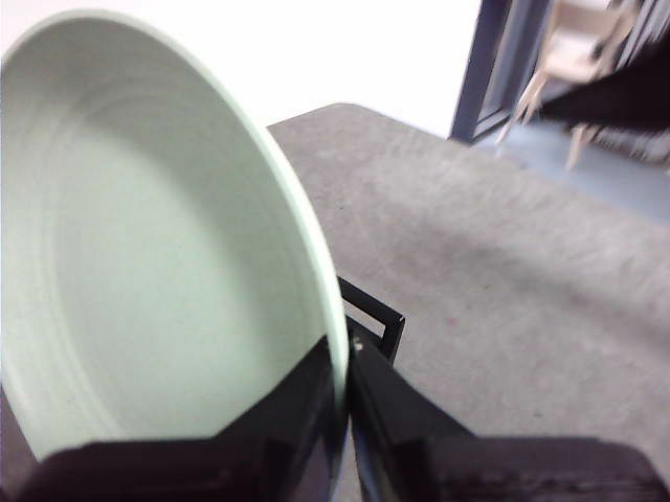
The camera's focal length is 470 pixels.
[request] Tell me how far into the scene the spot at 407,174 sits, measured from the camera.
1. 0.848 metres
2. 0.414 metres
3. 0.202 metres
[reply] 1.
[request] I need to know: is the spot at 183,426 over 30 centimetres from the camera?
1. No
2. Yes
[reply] 1.
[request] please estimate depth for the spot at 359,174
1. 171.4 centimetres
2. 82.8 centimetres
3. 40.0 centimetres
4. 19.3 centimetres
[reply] 2.
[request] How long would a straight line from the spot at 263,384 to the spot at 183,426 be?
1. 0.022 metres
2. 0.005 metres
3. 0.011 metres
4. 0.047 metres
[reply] 4.
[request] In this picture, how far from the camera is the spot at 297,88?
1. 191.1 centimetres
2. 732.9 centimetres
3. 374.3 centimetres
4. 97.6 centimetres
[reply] 4.
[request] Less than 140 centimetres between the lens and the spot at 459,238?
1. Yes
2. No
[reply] 1.
